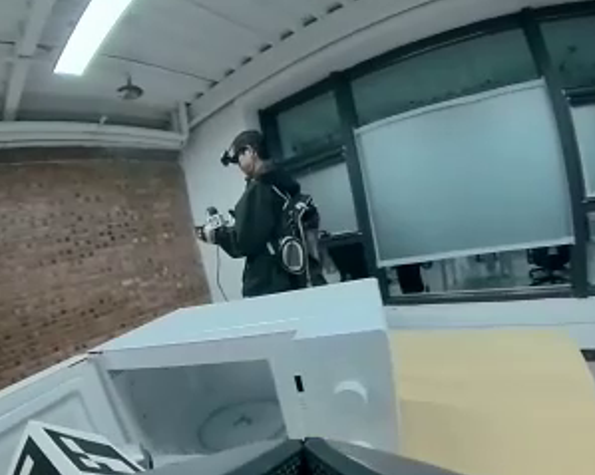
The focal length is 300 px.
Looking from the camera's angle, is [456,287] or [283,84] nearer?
[456,287]

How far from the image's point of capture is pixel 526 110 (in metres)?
1.913

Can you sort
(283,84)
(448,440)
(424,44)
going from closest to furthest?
(448,440) < (424,44) < (283,84)

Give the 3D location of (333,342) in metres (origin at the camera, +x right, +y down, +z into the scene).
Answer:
(0.035, 0.102, 0.280)

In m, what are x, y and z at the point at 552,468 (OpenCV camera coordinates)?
(0.346, 0.291, 0.252)

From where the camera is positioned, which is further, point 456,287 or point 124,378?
point 456,287

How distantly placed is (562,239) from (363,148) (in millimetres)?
1803

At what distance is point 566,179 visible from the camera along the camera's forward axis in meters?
1.778

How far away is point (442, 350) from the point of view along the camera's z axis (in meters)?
0.727

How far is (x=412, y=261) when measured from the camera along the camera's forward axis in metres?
2.544

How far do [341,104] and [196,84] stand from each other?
149.6 centimetres

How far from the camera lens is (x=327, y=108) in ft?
9.546

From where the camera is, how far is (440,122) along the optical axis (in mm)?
2316

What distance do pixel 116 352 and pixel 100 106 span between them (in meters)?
3.288

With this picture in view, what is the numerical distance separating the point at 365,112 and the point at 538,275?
2.022 m

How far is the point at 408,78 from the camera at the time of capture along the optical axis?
96.49 inches

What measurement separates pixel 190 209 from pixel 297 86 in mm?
1926

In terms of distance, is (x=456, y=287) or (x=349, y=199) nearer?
(x=456, y=287)

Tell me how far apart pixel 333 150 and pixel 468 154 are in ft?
3.916

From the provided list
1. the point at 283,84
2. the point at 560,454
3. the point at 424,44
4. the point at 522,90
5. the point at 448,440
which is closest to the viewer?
the point at 560,454

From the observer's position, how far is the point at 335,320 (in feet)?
1.061

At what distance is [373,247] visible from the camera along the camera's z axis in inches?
106.59

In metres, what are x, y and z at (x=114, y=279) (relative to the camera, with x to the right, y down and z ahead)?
(-1.884, 0.371, 2.832)
